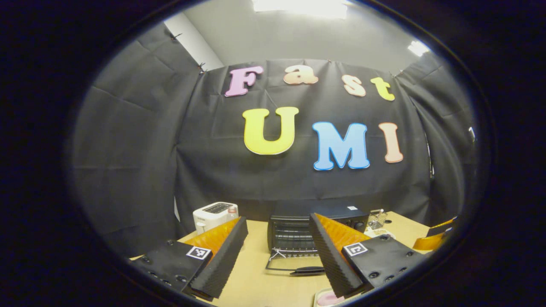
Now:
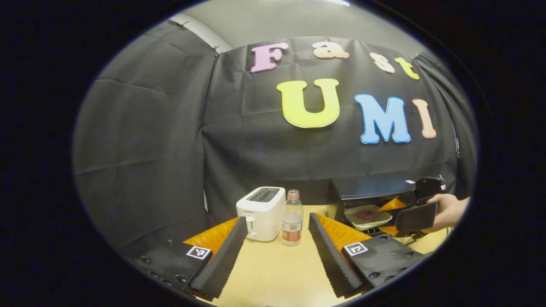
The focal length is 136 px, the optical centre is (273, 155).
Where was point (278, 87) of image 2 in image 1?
[244, 114]
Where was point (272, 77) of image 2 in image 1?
[242, 103]
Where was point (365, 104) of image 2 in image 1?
[322, 132]
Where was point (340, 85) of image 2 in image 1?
[300, 113]
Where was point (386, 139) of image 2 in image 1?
[341, 165]
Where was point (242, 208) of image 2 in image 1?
[197, 216]
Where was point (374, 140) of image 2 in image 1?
[327, 167]
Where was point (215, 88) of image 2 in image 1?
[193, 109]
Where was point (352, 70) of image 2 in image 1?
[318, 97]
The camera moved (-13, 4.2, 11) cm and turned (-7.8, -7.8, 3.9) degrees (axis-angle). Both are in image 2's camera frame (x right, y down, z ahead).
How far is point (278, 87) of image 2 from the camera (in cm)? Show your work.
Same point in image 1: (244, 114)
Lens distortion: too large to triangulate
Depth ≈ 72.1 cm
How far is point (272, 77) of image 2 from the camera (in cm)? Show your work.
Same point in image 1: (242, 103)
Lens distortion: too large to triangulate
Depth ≈ 74.0 cm
